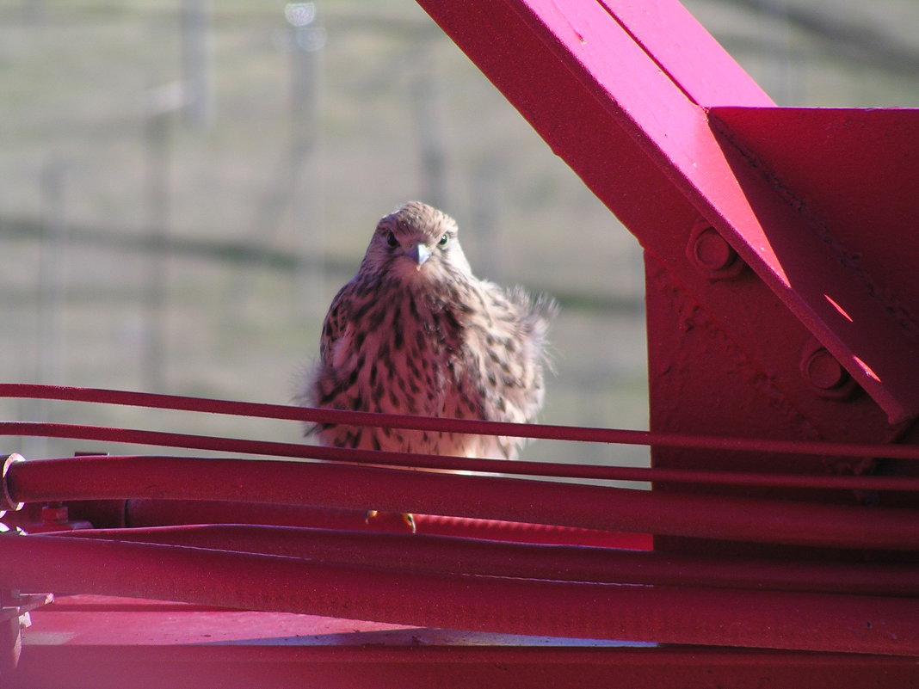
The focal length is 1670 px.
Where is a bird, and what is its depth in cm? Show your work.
Position in the image: (428, 342)
Edge pixels: (359, 267), (522, 442)
Size in pixels = √((522 - 359)² + (442 - 267)²) = 239 px
True size ≈ 16.0 cm
Distance = focal length × true size / size in pixels = 1670 × 16.0 / 239 = 111.8 cm
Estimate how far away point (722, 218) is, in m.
0.746
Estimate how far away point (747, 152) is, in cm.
78.3
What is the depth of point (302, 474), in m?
0.750
